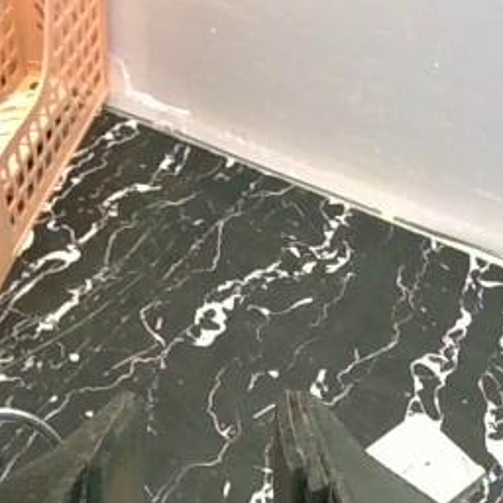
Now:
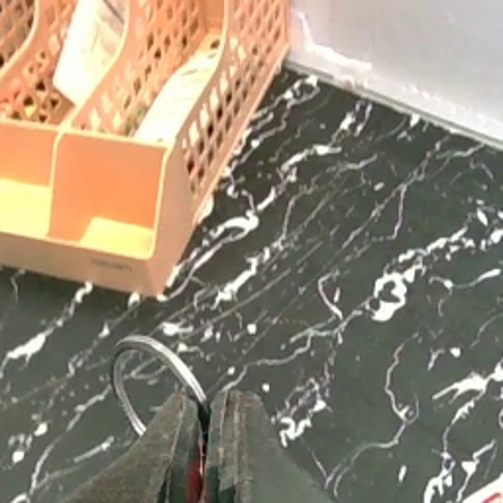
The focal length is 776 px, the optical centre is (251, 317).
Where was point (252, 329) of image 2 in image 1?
[74, 357]
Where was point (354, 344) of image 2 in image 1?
[177, 369]
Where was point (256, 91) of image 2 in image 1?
[76, 131]
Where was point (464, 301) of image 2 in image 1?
[280, 327]
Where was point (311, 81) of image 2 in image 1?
[131, 124]
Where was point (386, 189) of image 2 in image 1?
[204, 225]
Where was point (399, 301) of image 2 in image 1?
[219, 328]
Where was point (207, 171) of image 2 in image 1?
[27, 205]
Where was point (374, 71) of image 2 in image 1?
[191, 117]
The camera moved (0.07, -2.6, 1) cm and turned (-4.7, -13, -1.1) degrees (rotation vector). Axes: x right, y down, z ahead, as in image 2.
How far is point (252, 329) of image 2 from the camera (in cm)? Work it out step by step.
Same point in image 1: (74, 357)
Lens distortion: small
Without the rotation = (74, 357) rotated by (4.7, 13, 1.1) degrees = (253, 291)
Disparity in y = 291 - 329 = -38 px
Pixels from centre = 291 - 317 = -26 px
Depth = (focal length * move down - pixels from centre * move ahead) / disparity = (776 * (-2.6) - (-26) * 1) / (-38) = (-2017.6 - (-26)) / (-38) = -1991.6 / (-38) = 52.4 cm
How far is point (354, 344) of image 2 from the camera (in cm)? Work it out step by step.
Same point in image 1: (177, 369)
Lens distortion: small
Without the rotation = (177, 369) rotated by (4.7, 13, 1.1) degrees = (354, 305)
Disparity in y = 305 - 344 = -39 px
Pixels from centre = 305 - 317 = -12 px
Depth = (focal length * move down - pixels from centre * move ahead) / disparity = (776 * (-2.6) - (-12) * 1) / (-39) = (-2017.6 - (-12)) / (-39) = -2005.6 / (-39) = 51.4 cm
